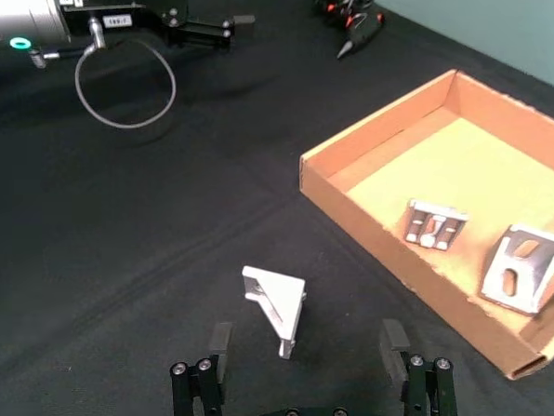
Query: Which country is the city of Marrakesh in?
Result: Morocco
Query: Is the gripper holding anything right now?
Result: No, its fingers are open and there's nothing between them.
Query: Compute the depth of the spot at pixel (x=260, y=45) in camera coordinates. In centimetres, please. Digits only.
Result: 47.3
Query: Is the table located at (x=123, y=248) less than 10 centimetres away from where the picture was taken?
Result: no
Query: distance the table located at (x=123, y=248) and the spot at pixel (x=272, y=145)
In centimetres, please. Digits only.
Result: 16.3
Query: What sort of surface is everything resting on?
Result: Things are resting on a black surface that looks like it's covered in cloth.
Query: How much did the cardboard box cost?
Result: I can't tell its price from a photo.
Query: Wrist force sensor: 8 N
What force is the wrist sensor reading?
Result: The wrist force sensor reads 8 N.
